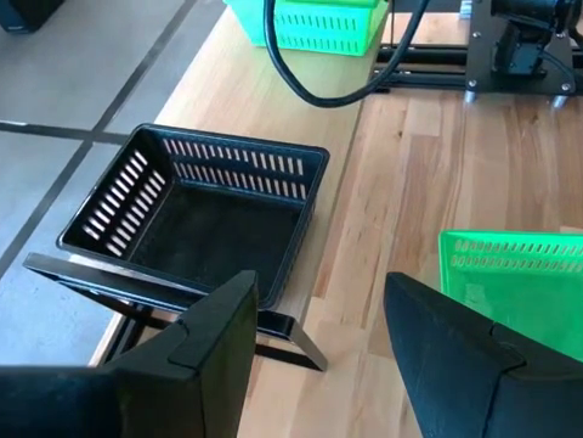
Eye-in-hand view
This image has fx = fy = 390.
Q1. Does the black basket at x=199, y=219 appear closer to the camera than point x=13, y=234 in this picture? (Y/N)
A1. Y

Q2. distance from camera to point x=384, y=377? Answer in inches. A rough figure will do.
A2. about 14 in

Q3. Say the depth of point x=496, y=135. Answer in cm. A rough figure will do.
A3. about 48 cm

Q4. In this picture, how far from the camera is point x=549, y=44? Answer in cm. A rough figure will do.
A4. about 50 cm

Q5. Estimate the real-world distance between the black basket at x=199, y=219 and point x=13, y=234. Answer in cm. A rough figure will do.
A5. about 190 cm

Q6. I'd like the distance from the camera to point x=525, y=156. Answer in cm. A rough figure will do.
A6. about 46 cm

